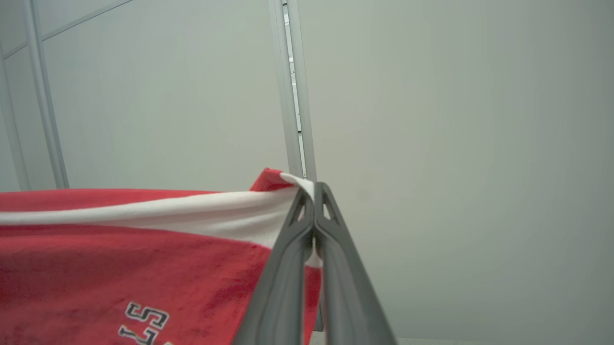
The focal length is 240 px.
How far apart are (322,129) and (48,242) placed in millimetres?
437

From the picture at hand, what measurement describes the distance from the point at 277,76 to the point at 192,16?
260 mm

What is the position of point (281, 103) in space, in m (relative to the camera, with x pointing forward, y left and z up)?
(0.527, 0.056, 0.153)

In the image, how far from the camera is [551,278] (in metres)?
0.449

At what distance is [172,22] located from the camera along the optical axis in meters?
0.560

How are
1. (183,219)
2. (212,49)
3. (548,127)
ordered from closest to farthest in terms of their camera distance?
(183,219), (548,127), (212,49)

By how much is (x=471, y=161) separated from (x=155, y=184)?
759 mm

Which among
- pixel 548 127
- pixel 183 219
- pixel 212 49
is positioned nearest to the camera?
pixel 183 219

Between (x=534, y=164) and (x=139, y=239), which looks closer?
(x=139, y=239)

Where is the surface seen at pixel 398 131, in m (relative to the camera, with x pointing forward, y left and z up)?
(0.468, -0.182, 0.080)

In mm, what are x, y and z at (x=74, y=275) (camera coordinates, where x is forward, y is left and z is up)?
(141, 145, -65)

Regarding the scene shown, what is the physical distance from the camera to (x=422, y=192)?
47.4 centimetres

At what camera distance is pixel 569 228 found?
421 millimetres

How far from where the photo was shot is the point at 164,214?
13.3 centimetres

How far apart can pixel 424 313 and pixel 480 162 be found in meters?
0.354

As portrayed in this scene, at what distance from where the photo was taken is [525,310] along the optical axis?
0.475 m

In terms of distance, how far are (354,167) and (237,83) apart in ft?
1.088

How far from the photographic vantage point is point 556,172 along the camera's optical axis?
0.409m

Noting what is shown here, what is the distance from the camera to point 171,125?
0.603 meters

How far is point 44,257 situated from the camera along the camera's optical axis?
14.2cm

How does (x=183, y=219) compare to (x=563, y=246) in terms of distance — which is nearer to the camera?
(x=183, y=219)

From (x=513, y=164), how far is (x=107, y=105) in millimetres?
967

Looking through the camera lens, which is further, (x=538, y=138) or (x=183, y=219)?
(x=538, y=138)
